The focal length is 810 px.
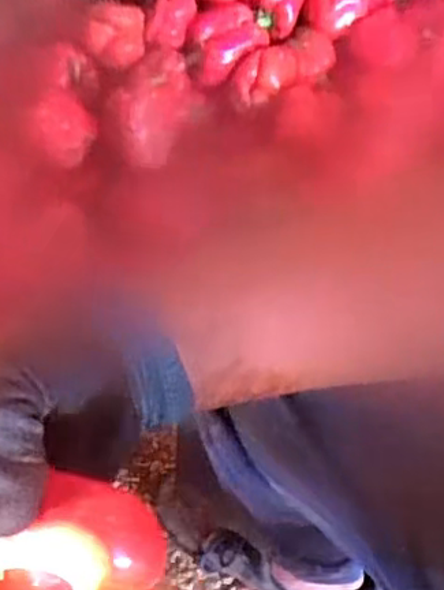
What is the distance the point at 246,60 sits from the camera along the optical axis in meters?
1.096

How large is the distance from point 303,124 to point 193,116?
0.168 m

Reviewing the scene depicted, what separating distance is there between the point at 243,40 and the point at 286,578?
2.297 feet

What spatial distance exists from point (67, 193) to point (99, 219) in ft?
0.197

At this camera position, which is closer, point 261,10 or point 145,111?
point 145,111

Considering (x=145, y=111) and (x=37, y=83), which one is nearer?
(x=145, y=111)

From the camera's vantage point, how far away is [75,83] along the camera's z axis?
3.684 feet

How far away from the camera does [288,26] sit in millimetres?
1155

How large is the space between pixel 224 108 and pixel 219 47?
8.1 centimetres

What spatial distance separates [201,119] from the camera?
1.062 meters

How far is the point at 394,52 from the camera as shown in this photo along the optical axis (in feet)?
3.851

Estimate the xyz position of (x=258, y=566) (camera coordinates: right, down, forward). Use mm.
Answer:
(34, 255, 733)

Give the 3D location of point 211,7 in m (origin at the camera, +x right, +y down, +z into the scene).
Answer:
(-0.013, -0.370, 1.113)

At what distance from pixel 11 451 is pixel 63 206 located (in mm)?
919

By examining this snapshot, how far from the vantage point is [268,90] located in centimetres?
109.5

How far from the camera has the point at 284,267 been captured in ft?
4.156

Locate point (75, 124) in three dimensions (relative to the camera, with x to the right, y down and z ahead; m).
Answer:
(-0.184, -0.211, 1.064)

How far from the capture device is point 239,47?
3.596ft

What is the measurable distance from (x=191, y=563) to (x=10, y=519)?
612 mm

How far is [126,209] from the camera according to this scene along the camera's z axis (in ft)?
3.754
